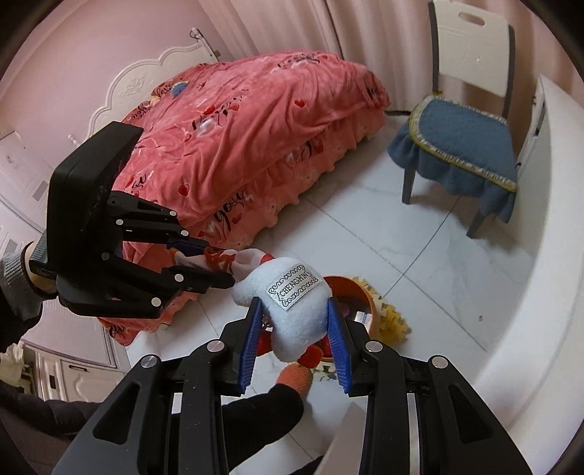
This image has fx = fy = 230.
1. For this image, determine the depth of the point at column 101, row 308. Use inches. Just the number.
4.1
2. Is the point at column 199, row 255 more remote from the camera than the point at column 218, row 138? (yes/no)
no
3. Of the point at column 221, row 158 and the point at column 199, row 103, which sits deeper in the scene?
point at column 199, row 103
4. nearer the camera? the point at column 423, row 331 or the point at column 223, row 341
point at column 223, row 341
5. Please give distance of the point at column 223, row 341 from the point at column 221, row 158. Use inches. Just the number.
29.3
